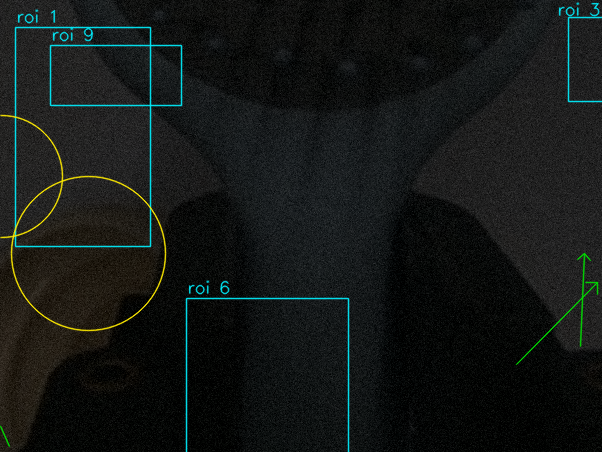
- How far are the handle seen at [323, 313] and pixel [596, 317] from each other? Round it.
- about 0.23 m
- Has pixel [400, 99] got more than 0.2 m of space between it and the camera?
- nope
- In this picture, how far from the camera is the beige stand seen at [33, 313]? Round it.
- about 0.26 m
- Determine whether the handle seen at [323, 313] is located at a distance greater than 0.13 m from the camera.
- nope
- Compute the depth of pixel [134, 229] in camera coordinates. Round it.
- about 0.24 m
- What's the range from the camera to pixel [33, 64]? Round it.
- about 0.42 m
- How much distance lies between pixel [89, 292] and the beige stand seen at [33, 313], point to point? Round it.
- about 0.02 m
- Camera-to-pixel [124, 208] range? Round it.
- about 0.24 m
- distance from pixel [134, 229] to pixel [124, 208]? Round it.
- about 0.01 m
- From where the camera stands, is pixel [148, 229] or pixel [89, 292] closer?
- pixel [148, 229]
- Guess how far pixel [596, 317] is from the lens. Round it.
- about 0.29 m
